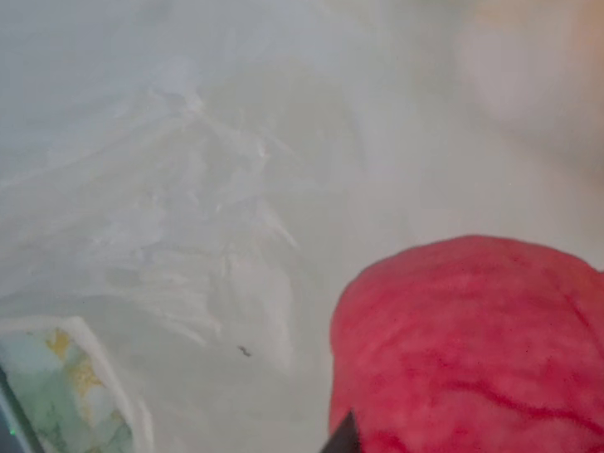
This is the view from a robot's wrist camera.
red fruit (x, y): (506, 358)
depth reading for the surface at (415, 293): 0.09 meters
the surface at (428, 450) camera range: 0.08 meters
